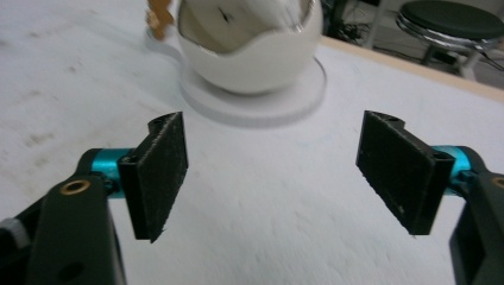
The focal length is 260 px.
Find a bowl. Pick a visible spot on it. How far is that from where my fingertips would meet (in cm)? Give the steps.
Where the fingertips would meet: at (272, 157), depth ≈ 11.2 cm
Bowl: at (251, 56), depth ≈ 20.2 cm
Ahead = object depth − fingertip depth = 20.2 − 11.2 = 9.0 cm
Right of the fingertips ≈ -0.9 cm
Down from the fingertips ≈ -7.4 cm
Straight-line distance = √(ahead² + right² + down²) = √(9.0² + (-0.9)² + (-7.4)²) = 11.7 cm
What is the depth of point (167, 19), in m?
0.33
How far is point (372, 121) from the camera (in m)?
0.10
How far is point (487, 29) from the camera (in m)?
0.76
